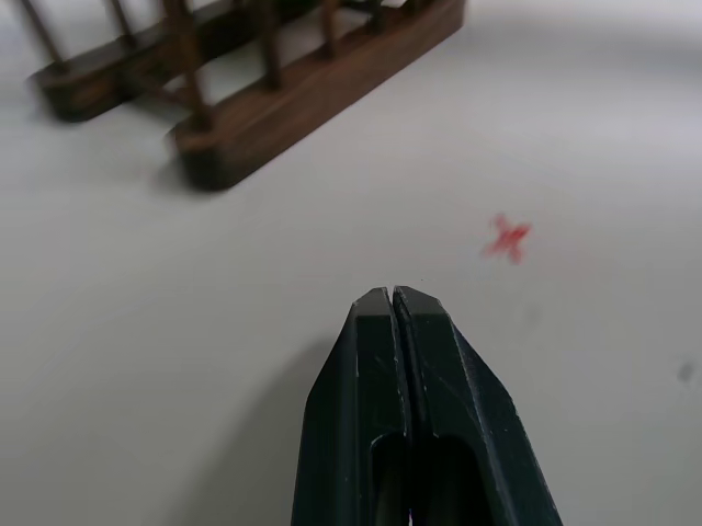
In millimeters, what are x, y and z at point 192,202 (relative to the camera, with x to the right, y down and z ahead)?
(-59, -23, 161)

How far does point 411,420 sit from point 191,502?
0.191ft

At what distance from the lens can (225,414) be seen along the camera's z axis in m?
0.10

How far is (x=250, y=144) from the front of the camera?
16.2cm

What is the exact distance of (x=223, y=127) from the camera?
0.518 ft

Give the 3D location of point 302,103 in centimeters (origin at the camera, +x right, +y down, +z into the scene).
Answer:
(-2.0, -6.6, 17.8)

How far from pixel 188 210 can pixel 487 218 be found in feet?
0.35

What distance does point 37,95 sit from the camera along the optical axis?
0.22 m

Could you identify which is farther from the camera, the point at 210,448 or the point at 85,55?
the point at 85,55

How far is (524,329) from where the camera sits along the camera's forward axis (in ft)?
0.39

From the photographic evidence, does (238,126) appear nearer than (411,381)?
No

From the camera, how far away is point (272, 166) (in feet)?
0.58

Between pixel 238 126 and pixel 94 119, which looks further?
pixel 94 119

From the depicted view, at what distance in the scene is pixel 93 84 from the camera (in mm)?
196

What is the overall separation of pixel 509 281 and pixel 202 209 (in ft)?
0.36

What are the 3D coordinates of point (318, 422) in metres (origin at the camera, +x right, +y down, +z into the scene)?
(-0.005, 0.023, 0.064)

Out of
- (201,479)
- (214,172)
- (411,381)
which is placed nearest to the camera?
(411,381)

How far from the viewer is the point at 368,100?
0.21m

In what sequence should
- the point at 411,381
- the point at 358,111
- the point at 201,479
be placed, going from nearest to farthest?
the point at 411,381 < the point at 201,479 < the point at 358,111

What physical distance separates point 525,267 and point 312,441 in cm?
9.7

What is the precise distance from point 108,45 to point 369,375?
22.9 centimetres

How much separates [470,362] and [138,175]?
155 mm

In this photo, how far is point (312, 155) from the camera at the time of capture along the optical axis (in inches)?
7.13
